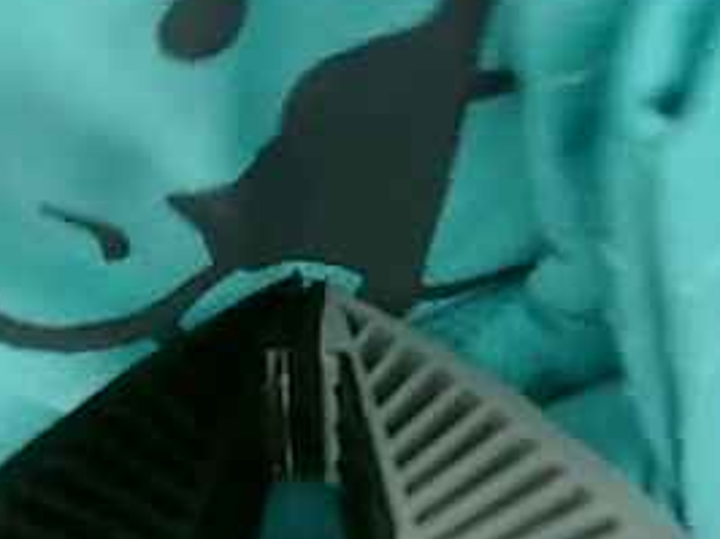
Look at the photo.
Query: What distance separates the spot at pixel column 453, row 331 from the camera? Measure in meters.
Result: 0.140 m
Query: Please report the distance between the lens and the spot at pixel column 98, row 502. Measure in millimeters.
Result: 98 mm
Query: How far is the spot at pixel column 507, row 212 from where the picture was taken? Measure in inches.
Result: 5.3 in
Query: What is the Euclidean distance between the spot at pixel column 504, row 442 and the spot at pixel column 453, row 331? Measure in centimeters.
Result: 3.9 cm
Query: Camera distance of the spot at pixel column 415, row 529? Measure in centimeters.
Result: 9.4 cm
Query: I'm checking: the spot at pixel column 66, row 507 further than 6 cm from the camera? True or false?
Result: true
